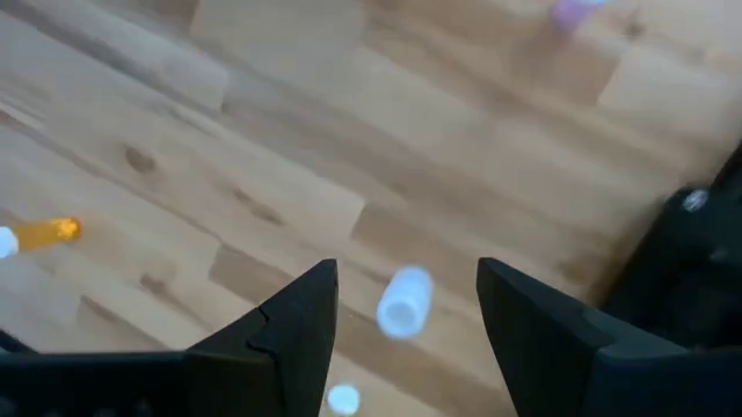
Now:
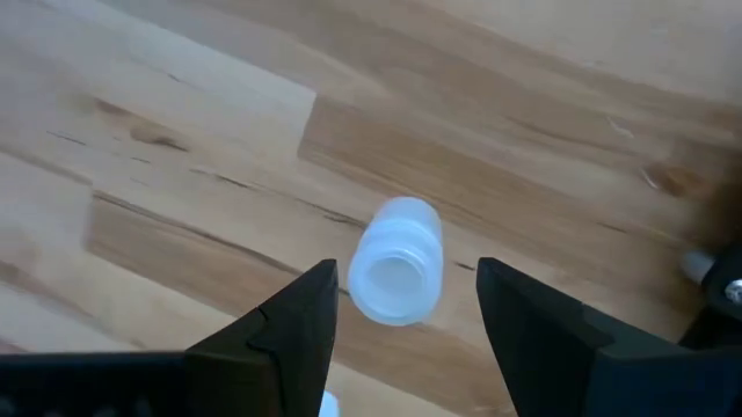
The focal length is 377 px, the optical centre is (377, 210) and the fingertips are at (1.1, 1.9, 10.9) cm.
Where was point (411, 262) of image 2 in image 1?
[410, 308]
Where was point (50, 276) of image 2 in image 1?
[181, 291]
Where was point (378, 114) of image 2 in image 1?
[401, 216]
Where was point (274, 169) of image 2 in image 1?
[334, 241]
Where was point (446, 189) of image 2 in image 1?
[438, 264]
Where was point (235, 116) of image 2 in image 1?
[316, 208]
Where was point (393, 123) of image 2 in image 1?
[410, 223]
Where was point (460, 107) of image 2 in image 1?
[450, 217]
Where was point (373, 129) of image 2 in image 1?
[398, 225]
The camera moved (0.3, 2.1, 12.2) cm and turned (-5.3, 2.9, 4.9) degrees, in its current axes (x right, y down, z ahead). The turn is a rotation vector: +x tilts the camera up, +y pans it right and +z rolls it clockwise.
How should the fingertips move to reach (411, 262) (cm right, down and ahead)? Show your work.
Match in image 1: (410, 308)
Lens distortion: small, but the parallax is too slight for a reliable depth
Depth by eye ≈ 11.7 cm
Right of the camera = (x − centre x) × depth ÷ focal length = (411 − 377) × 11.7 ÷ 377 = 1.1 cm
Down from the camera = (y − centre y) × depth ÷ focal length = (262 − 210) × 11.7 ÷ 377 = 1.6 cm
From the fingertips = (right, down, depth) − fingertips = (1.1, 1.6, 11.7) − (1.1, 1.9, 10.9) = (0.0, -0.3, 0.8) cm
Between the fingers? maybe
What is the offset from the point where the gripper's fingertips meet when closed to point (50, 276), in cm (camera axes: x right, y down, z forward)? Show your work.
Match in image 1: (181, 291)
Lens distortion: small
Without the rotation = (181, 291) rotated by (5.3, -2.9, -4.9) degrees = (166, 274)
Shift in x = 166 − 50 = 116 px
Pixels from centre = 166 − 377 = -211 px
Depth = (focal length × move right − pixels from centre × move ahead) ÷ shift = (377 × 0.3 − (-211) × 12.2) ÷ 116 = (113.1 − (-2574.2)) ÷ 116 = 2687.3 ÷ 116 = 23.2 cm
Right of the camera ≈ -20.4 cm
Down from the camera ≈ 4.1 cm
From the fingertips = (right, down, depth) − fingertips = (-20.4, 4.1, 23.2) − (1.1, 1.9, 10.9) = (-21.5, 2.2, 12.3) cm
Between the fingers? no
